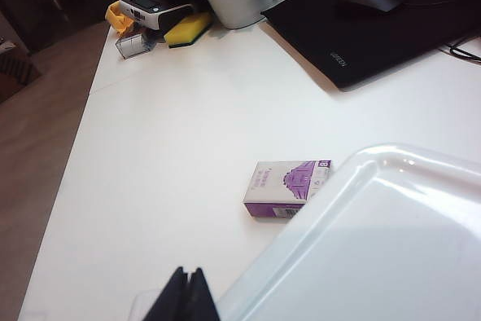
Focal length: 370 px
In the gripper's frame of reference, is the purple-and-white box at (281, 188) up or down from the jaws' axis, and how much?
down 13.2 cm
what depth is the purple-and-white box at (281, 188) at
33.6 cm
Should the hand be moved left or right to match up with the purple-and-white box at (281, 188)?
right
